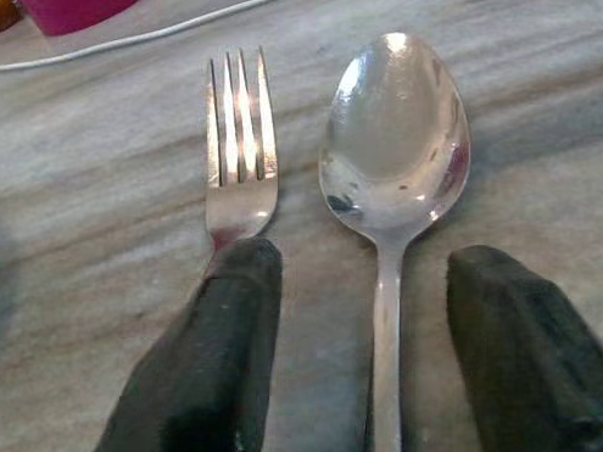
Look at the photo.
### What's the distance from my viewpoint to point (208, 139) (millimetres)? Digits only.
169

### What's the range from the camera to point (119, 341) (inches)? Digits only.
4.7

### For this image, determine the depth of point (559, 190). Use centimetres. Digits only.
11.2

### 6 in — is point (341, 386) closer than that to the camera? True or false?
true

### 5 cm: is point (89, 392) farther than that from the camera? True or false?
true

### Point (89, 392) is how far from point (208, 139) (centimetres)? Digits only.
9.0

